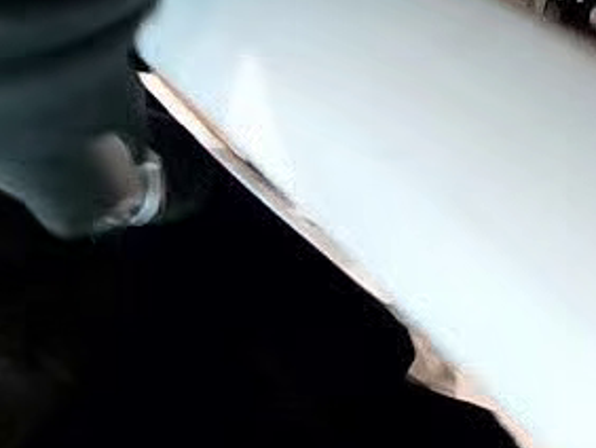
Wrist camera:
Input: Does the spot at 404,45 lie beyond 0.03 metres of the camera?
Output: Yep
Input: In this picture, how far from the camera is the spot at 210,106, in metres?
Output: ~0.082 metres
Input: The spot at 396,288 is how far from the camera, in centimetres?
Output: ~6.7 centimetres
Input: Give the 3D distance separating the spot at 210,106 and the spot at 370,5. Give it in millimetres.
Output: ~26 millimetres
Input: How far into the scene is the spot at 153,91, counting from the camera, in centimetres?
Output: ~10.3 centimetres
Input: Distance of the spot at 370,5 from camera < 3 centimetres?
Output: Nope
